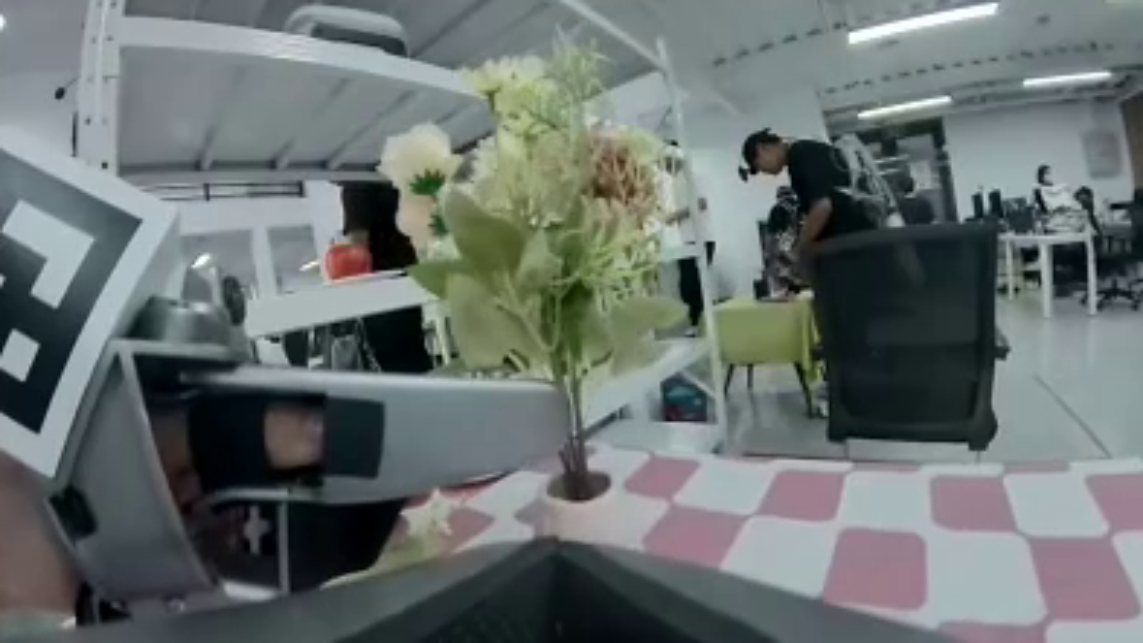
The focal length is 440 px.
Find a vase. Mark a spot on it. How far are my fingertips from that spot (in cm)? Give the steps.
Where the fingertips would meet: pixel (541, 537), depth: about 10.7 cm
Vase: pixel (594, 519), depth: about 17.7 cm
Ahead = object depth - fingertip depth = 17.7 - 10.7 = 7.0 cm
Right of the fingertips: about 1.8 cm
Down from the fingertips: about 2.7 cm
Distance = sqrt(ahead^2 + right^2 + down^2) = sqrt(7.0^2 + 1.8^2 + 2.7^2) = 7.7 cm
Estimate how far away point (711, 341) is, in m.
1.86
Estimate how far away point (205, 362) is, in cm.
8.7
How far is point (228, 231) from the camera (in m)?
5.05
